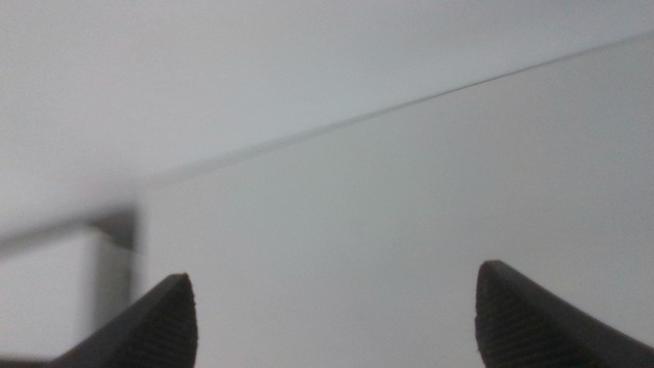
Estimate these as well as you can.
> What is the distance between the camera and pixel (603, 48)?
Somewhere near 16.0 in.
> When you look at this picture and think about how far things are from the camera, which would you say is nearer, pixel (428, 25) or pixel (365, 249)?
That would be pixel (428, 25).
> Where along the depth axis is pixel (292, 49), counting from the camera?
Somewhere near 15.7 in.
